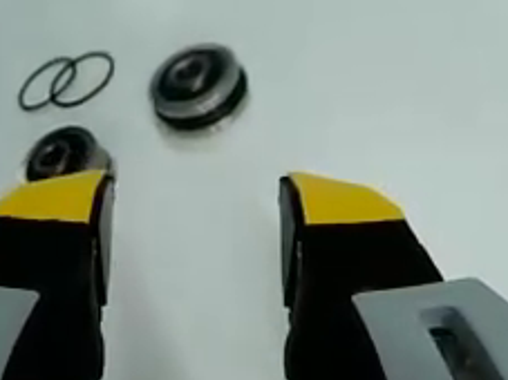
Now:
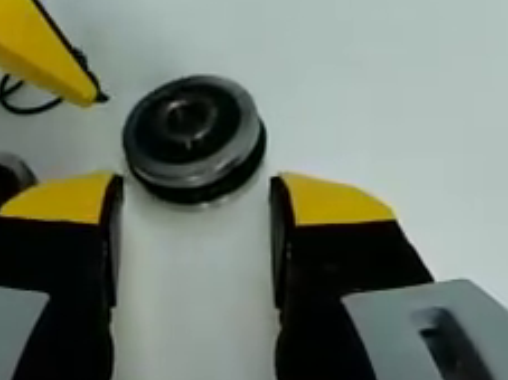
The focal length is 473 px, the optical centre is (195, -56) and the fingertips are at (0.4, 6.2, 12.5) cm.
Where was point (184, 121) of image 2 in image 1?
[189, 71]
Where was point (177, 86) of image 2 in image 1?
[181, 51]
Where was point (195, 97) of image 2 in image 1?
[194, 55]
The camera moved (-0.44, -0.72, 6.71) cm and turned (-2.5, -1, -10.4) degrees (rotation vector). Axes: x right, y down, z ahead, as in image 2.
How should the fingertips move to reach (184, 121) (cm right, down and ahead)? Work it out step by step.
In image 1: (189, 71)
Lens distortion: small
Without the rotation = (189, 71) rotated by (2.5, 1, 10.4) degrees = (177, 47)
Disparity in y = 47 - 121 = -74 px
Pixels from centre = 47 - (-56) = 103 px
Depth = (focal length * move down - pixels from centre * move ahead) / disparity = (473 * (-0.72) - 103 * 6.71) / (-74) = (-340.56 - 691.13) / (-74) = -1031.69 / (-74) = 13.9 cm
Right of the camera ≈ -0.3 cm
Down from the camera ≈ 5.5 cm
Offset = (right, down, depth) - fingertips = (-0.3, 5.5, 13.9) - (0.4, 6.2, 12.5) = (-0.7, -0.7, 1.4) cm
Between the fingers? maybe
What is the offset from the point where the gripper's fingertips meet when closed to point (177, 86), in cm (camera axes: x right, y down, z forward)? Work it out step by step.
In image 1: (181, 51)
Lens distortion: small
Without the rotation = (181, 51) rotated by (2.5, 1, 10.4) degrees = (172, 26)
Disparity in y = 26 - 86 = -60 px
Pixels from centre = 26 - (-56) = 82 px
Depth = (focal length * move down - pixels from centre * move ahead) / disparity = (473 * (-0.72) - 82 * 6.71) / (-60) = (-340.56 - 550.22) / (-60) = -890.78 / (-60) = 14.8 cm
Right of the camera ≈ -0.6 cm
Down from the camera ≈ 4.6 cm
Offset = (right, down, depth) - fingertips = (-0.6, 4.6, 14.8) - (0.4, 6.2, 12.5) = (-1.0, -1.6, 2.3) cm
Between the fingers? no
